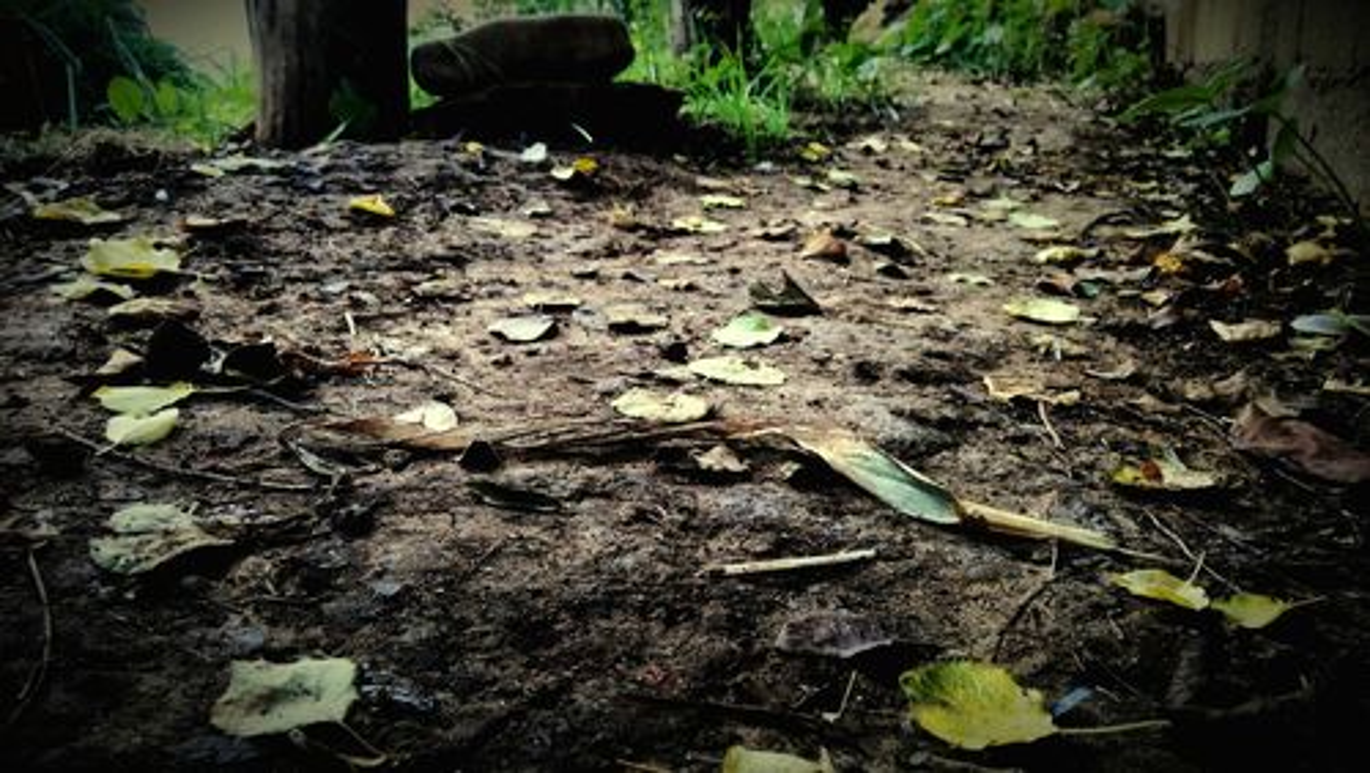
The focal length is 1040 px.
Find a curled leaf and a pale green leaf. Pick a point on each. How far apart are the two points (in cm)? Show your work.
Curled leaf: pixel (974, 705), depth ≈ 41.7 cm
Pale green leaf: pixel (880, 475), depth ≈ 56.0 cm
Gap across the image ≈ 8.1 cm
Depth gap = 56.0 - 41.7 = 14.3 cm
Total distance = sqrt(gap across the image^2 + depth gap^2) = sqrt(8.1^2 + 14.3^2) = 16.4 cm
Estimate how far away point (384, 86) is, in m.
1.323
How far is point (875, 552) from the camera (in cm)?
50.9
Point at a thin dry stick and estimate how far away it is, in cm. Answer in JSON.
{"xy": [184, 470], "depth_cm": 53.7}
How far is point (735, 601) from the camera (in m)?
0.473
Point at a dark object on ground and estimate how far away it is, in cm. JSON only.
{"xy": [560, 113], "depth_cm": 144.7}
